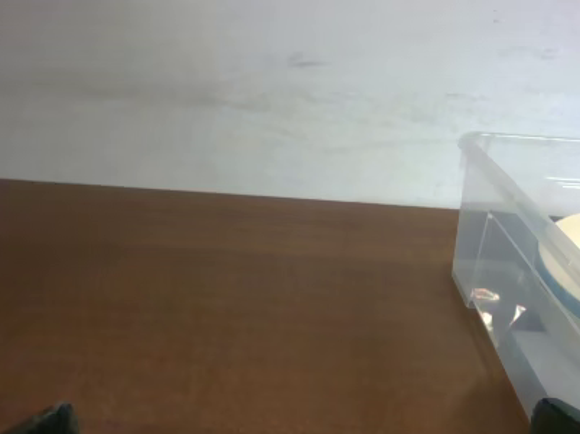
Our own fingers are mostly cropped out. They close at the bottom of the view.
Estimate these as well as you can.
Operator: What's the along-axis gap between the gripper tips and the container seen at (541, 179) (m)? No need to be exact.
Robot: 0.35 metres.
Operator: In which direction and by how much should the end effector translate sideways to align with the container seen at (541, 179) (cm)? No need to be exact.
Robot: Right 21 centimetres.
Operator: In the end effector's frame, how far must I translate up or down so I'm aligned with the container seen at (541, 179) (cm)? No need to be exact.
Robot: Down 5 centimetres.
